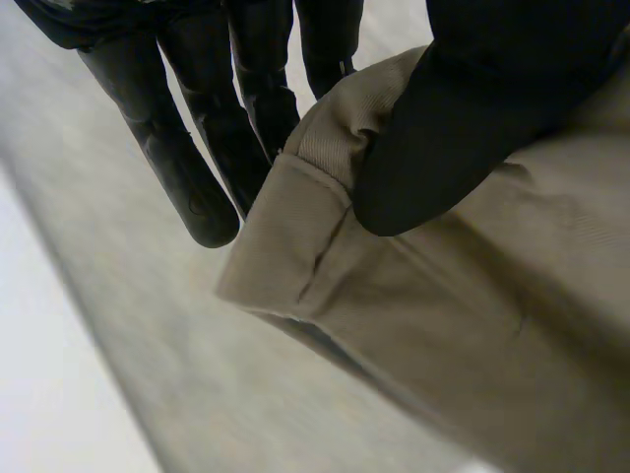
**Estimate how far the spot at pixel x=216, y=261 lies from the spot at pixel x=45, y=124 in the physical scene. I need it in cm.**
That's roughly 35.8 centimetres.

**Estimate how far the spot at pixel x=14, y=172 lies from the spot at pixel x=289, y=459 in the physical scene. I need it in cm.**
That's roughly 60.4 centimetres.

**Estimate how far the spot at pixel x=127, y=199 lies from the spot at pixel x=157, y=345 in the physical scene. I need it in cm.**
That's roughly 22.4 centimetres.

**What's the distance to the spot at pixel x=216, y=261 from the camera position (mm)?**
Approximately 568 millimetres.

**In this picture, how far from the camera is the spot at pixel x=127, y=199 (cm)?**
I'd say 58.7 centimetres.

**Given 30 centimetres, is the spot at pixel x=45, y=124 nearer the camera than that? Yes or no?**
no

